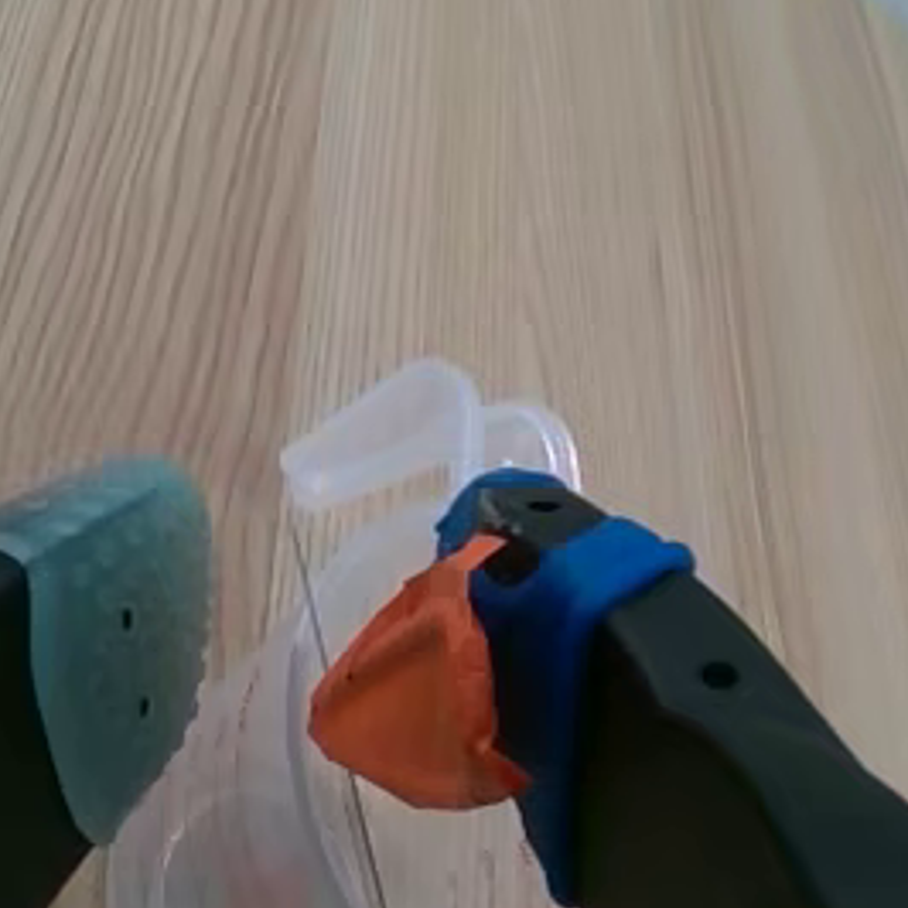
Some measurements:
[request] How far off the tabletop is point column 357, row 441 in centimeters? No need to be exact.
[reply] 4
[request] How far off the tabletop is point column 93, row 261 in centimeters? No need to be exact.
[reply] 0
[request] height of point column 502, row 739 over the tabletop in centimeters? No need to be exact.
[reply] 16
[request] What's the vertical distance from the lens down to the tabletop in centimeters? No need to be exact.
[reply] 24
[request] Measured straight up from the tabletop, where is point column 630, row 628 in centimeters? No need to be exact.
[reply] 18
